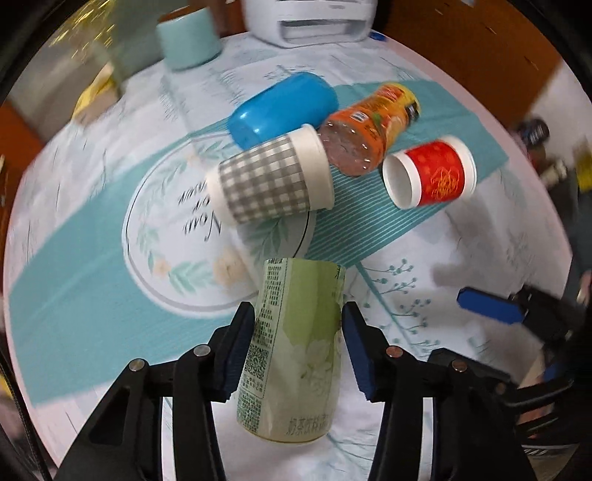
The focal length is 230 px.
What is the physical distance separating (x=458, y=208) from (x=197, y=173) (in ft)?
0.967

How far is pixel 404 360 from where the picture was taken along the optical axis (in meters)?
0.069

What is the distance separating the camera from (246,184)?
0.486ft

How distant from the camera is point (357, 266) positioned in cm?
18.9

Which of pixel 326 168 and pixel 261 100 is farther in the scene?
pixel 261 100

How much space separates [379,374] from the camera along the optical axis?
69 millimetres

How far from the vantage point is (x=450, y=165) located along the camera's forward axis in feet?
0.512

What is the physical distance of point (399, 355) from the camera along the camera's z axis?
7.2 centimetres

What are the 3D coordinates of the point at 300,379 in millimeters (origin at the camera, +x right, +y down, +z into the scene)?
(3, 64, 101)

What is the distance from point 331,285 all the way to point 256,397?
7.1cm

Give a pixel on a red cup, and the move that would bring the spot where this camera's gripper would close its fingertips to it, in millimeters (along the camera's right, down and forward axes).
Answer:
(429, 174), offset (114, -99, 29)

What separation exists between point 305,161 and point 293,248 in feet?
0.251

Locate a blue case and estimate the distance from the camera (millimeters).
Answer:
(281, 107), 176 millimeters

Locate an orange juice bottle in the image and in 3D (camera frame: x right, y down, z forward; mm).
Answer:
[370, 130], at (63, -101, 163)

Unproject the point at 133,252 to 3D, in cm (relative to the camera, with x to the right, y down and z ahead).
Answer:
(-16.0, 0.2, 18.6)

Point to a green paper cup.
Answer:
(296, 344)

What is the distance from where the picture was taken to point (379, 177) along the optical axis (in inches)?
8.59

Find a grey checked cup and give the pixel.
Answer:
(270, 181)

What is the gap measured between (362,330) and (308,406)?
5.1 centimetres

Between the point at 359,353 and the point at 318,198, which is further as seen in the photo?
the point at 318,198

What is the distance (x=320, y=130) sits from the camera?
7.44 inches

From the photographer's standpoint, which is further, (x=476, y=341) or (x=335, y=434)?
(x=476, y=341)
